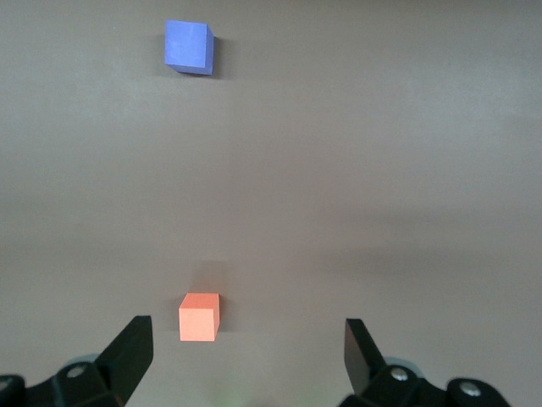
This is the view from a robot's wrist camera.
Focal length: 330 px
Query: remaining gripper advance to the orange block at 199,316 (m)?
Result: Roughly 0.382m
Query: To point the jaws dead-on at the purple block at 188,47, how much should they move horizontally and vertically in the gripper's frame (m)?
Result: Left by 0.108m / up by 0.250m
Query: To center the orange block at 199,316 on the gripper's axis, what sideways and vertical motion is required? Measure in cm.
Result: Left by 11.3cm / down by 17.8cm
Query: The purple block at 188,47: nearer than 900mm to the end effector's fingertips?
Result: Yes
